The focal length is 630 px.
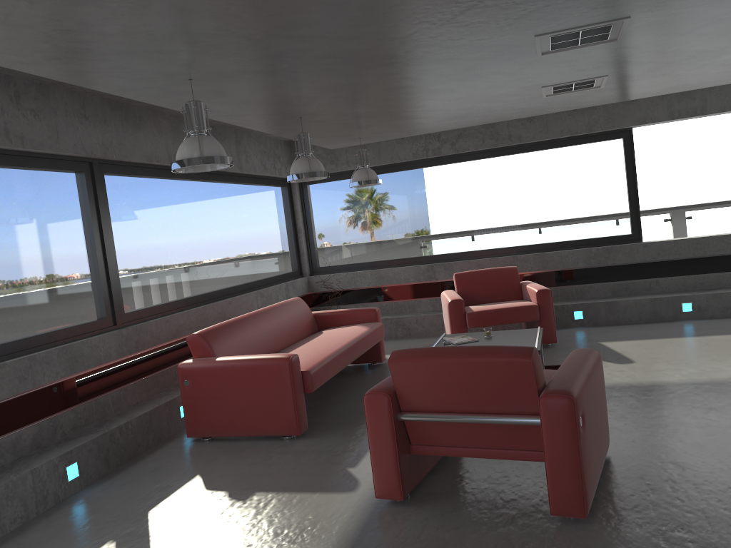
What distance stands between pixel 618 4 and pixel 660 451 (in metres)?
2.65

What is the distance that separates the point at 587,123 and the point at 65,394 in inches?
268

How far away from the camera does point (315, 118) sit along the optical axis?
5859 millimetres

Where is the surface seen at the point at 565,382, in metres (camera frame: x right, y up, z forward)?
(1.02, -0.55, 3.23)

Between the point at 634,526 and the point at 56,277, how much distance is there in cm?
440

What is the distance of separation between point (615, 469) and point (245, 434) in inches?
109

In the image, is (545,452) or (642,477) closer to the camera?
(545,452)

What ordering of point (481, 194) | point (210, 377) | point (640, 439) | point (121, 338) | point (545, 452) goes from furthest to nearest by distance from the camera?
point (481, 194)
point (121, 338)
point (210, 377)
point (640, 439)
point (545, 452)

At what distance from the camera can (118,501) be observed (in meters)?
4.15

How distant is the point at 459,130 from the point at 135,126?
445cm

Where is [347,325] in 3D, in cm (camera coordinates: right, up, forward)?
(-21, -59, 723)

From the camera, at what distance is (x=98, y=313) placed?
5439 millimetres

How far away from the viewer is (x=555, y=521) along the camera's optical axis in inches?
125

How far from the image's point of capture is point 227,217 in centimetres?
772

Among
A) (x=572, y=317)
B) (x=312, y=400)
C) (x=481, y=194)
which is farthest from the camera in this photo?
(x=481, y=194)

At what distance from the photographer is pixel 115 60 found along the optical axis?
343 centimetres

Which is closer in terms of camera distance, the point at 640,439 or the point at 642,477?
the point at 642,477

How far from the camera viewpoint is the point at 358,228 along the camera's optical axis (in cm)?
945

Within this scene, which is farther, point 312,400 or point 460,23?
point 312,400

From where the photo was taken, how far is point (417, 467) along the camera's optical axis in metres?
3.75

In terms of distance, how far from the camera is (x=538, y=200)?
866 cm

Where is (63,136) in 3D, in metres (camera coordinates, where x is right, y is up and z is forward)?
(-2.41, 1.10, 5.05)

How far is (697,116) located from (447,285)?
3816mm
